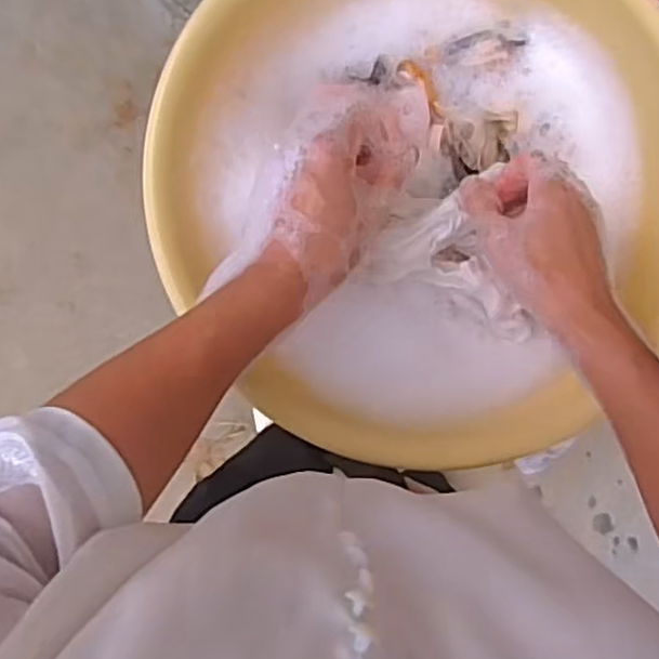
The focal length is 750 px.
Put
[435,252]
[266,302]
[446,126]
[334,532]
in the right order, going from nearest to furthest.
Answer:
1. [334,532]
2. [266,302]
3. [435,252]
4. [446,126]

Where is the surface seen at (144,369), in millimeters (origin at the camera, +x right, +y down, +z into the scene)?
(-95, 20, 411)

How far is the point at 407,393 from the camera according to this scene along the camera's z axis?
535 mm

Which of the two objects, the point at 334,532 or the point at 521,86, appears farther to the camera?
the point at 521,86

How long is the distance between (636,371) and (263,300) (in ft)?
0.73

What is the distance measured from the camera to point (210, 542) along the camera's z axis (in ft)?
1.02

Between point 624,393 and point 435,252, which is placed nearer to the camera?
point 624,393

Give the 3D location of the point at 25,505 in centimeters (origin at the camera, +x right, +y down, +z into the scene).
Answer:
(-13.5, 7.9, 36.2)

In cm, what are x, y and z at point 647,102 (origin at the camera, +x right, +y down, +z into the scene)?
(23.4, -16.7, 52.2)

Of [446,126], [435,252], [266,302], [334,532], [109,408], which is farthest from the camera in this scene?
[446,126]

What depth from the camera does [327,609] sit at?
28.2cm

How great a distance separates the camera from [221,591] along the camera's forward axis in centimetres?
28.2

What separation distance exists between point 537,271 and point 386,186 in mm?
113

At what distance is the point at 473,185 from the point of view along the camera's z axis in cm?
52.0

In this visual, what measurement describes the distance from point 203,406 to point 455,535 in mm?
159

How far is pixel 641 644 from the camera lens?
0.892 feet

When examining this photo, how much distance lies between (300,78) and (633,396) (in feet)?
1.13

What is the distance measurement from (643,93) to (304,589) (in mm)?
428

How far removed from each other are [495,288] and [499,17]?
22.8 centimetres

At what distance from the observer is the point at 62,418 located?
38.8cm

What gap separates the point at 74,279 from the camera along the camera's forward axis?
4.656 ft

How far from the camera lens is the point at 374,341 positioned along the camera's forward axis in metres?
0.54

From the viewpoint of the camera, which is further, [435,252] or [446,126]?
[446,126]
